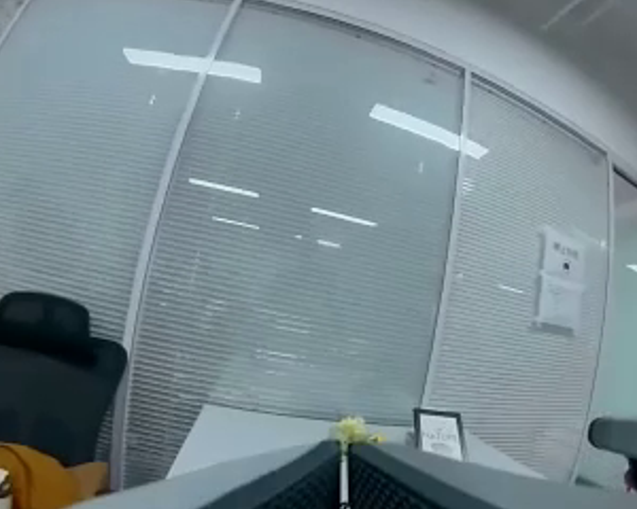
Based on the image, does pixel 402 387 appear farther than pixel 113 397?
Yes

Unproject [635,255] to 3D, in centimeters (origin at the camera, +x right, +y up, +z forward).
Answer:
(209.0, 4.6, 156.8)

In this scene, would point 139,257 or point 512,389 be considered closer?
point 139,257

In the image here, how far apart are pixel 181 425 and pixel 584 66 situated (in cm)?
311.1

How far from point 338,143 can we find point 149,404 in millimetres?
1184

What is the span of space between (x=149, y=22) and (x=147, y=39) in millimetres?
105

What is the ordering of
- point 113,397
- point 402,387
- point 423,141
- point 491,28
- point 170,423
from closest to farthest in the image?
point 113,397 < point 170,423 < point 402,387 < point 423,141 < point 491,28

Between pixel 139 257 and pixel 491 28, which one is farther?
pixel 491 28

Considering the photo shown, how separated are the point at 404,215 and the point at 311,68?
2.387 feet

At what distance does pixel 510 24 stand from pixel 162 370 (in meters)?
2.564

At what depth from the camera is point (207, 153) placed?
113.8 centimetres

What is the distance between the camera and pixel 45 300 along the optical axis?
2.670 ft

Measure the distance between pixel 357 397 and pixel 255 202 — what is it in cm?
80.6

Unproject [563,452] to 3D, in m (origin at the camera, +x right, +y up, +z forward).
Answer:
(1.308, -1.044, 1.240)

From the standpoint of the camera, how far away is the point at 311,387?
1080mm

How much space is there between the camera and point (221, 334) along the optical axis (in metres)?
1.056

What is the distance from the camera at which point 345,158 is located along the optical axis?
1.230m

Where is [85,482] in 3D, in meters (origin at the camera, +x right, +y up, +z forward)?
(-0.623, -0.576, 0.619)

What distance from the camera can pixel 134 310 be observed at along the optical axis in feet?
3.294

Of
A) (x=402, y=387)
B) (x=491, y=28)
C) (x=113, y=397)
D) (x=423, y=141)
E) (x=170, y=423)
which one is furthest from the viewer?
(x=491, y=28)

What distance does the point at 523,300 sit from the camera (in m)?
1.298

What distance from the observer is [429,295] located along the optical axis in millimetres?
1211

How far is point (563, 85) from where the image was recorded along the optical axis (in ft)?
5.238
